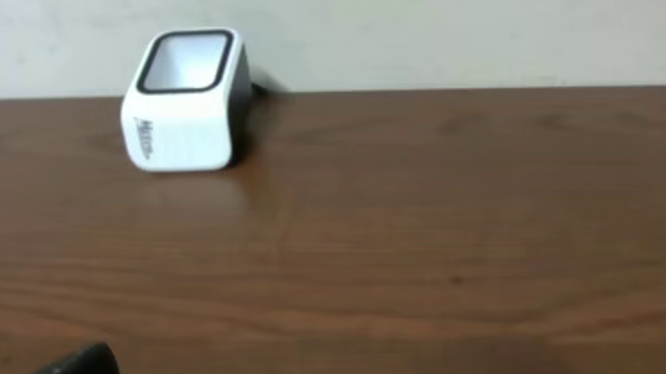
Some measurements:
Q: Please estimate how far the surface at 371,97 lies from the surface at 139,213.
A: about 25.1 cm
Q: Please estimate how far the surface at 8,241 lies from the surface at 335,333.
A: about 26.1 cm
Q: Please estimate how far the surface at 368,211 lies from the surface at 288,270.
A: about 7.7 cm
Q: From where this photo was taken, how far away is the surface at 371,97?
A: about 58.8 cm
Q: At what distance from the camera does the surface at 139,213 appear?
A: about 45.4 cm
Q: Check which of the surface at 8,241 and the surface at 288,270 is farther from the camera.
A: the surface at 8,241
Q: Tell which is farther away: the surface at 125,33 or the surface at 335,333.
A: the surface at 125,33
Q: Along the viewing direction, how far away is the surface at 368,211?
A: about 42.2 cm
